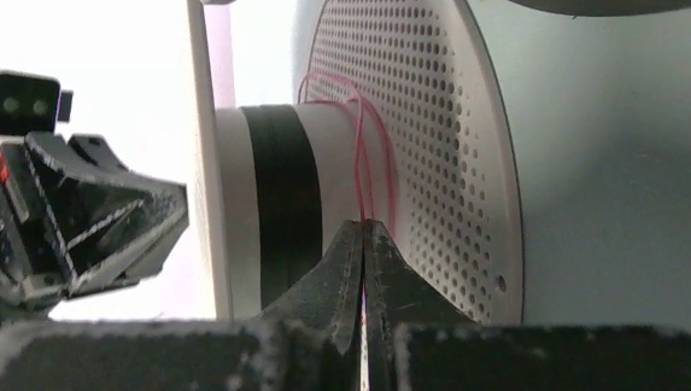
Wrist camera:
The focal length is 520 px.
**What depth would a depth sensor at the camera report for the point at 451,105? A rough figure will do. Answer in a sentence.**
I'd estimate 0.14 metres.

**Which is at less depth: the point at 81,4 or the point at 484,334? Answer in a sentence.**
I'd say the point at 484,334.

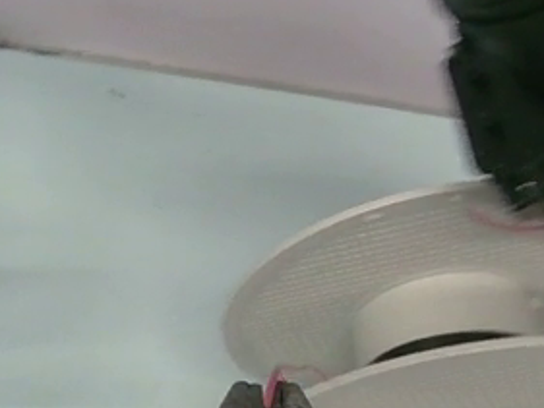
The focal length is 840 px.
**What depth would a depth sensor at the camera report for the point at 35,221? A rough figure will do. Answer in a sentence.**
I'd estimate 0.54 metres.

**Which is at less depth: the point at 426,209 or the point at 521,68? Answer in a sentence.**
I'd say the point at 521,68.

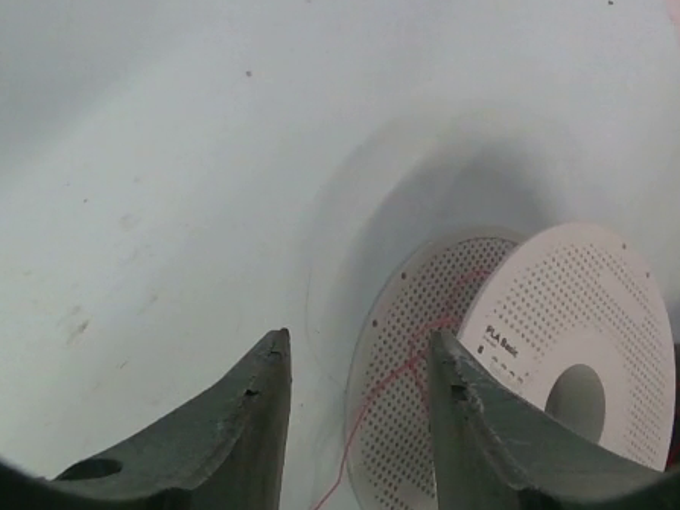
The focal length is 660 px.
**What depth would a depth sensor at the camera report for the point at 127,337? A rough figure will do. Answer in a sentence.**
I'd estimate 0.26 metres.

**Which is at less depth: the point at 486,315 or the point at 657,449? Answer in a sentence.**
I'd say the point at 486,315.

